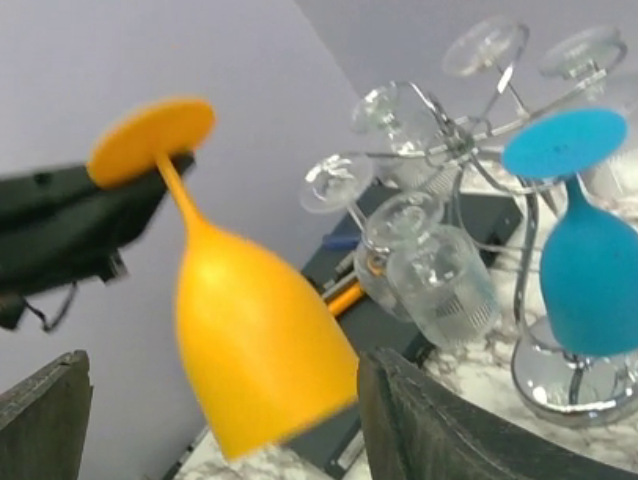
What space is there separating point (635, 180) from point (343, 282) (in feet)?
1.536

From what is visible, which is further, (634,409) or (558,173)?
(634,409)

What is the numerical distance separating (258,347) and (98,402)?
2.316ft

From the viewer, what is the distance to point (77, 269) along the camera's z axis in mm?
354

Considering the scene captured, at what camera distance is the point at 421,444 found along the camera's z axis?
0.099 m

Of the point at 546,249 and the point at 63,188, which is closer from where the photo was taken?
the point at 63,188

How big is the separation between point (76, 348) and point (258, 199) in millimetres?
379

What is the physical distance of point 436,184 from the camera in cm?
52.6

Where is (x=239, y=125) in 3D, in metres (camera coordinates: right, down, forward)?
(-0.129, -0.183, 0.995)

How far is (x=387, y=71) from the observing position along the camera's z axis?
41.81 inches

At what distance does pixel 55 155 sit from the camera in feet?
2.665

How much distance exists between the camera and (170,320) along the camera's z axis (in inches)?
36.83

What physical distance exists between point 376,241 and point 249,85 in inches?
24.46

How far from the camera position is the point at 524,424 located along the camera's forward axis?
673 millimetres

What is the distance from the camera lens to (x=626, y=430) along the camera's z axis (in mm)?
612

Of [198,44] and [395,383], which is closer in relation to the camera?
[395,383]

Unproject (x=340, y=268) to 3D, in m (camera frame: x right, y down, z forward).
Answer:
(0.029, 0.042, 0.912)

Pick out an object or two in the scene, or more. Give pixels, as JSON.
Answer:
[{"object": "blue glass", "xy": [601, 268]}]
